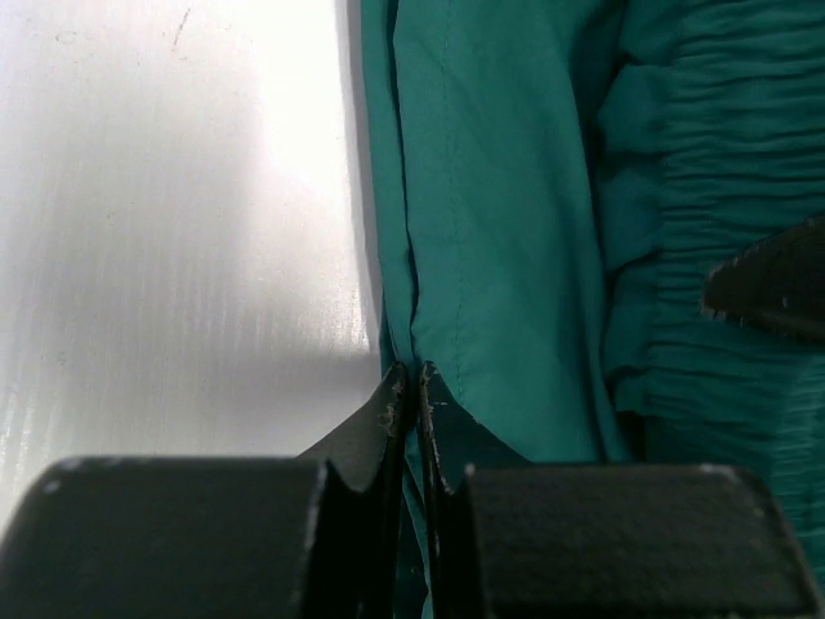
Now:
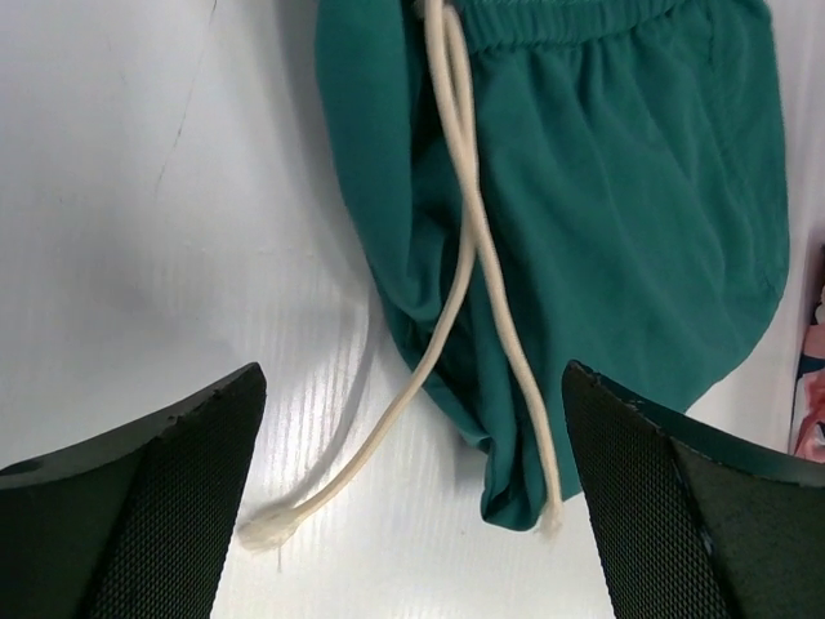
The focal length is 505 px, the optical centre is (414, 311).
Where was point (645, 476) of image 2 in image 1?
on the gripper
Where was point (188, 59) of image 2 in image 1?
out of view
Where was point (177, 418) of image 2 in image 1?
on the gripper
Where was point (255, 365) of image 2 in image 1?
moved
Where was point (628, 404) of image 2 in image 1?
on the gripper
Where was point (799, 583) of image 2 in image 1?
on the gripper
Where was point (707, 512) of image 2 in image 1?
on the gripper
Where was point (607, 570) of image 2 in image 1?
on the gripper
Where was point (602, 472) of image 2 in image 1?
on the gripper
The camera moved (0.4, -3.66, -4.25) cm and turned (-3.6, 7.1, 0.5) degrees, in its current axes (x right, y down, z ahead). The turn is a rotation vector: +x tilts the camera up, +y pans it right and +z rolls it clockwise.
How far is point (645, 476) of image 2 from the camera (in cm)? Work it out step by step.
In image 1: it moves with the camera, so can't triangulate
Depth ~ 9.5 cm
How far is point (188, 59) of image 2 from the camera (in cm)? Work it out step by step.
In image 1: out of view, so can't triangulate
Depth ~ 15.5 cm
